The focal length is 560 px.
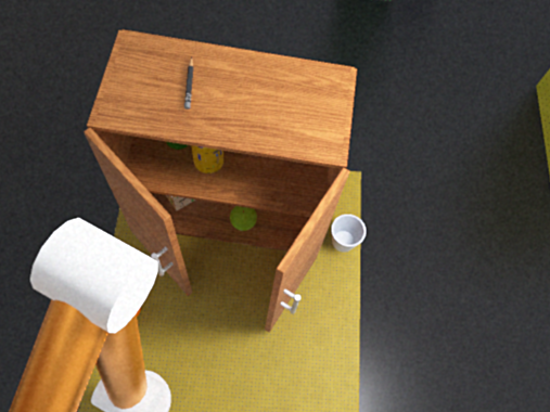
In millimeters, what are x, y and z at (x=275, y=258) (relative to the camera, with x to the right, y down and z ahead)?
(0, 135, 1448)

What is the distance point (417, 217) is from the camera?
7.840 feet

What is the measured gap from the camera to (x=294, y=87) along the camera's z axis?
42.33 inches

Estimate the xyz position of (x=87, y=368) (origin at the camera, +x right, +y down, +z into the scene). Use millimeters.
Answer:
(-227, 196, 689)

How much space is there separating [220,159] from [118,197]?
9.15 inches

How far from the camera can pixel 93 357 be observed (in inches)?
27.21

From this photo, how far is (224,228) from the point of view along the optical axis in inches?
57.59

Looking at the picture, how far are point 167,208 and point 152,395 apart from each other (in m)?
0.521

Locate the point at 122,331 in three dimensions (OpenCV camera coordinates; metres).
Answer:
(-0.206, 0.169, 0.768)

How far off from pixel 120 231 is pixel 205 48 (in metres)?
0.576

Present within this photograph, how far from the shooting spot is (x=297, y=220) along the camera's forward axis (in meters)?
1.483

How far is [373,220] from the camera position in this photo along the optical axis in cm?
237.2

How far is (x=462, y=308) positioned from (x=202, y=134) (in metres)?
1.599

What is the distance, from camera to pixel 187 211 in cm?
147.6

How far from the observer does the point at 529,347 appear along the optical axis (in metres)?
2.187

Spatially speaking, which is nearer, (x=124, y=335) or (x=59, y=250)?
(x=59, y=250)

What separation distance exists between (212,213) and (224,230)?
0.191 ft

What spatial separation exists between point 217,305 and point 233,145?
20.47 inches

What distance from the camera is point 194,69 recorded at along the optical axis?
1078 millimetres
